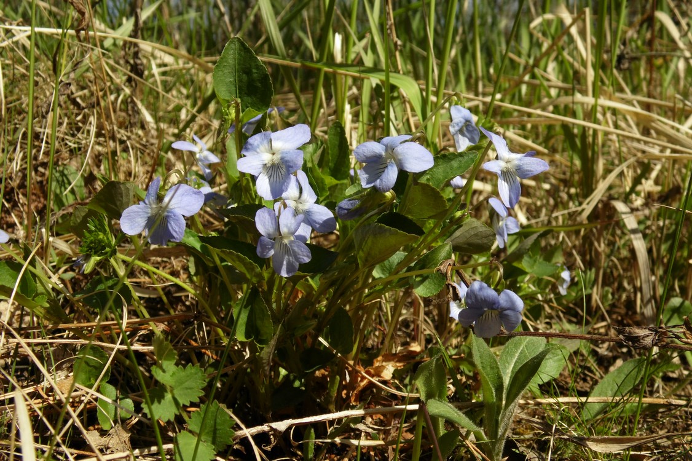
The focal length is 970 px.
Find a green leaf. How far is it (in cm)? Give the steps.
Pixel: (242, 77)
Endpoints: (225, 47), (262, 112)
Size in the image = sqrt((262 - 225)^2 + (112 - 47)^2) = 75 px
Physical size: about 2.0 cm
Distance = focal length * physical size / size in the image = 970 * 2.0 / 75 = 25.9 cm
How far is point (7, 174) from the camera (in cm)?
33.8
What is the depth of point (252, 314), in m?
0.24
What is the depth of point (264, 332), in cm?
23.9
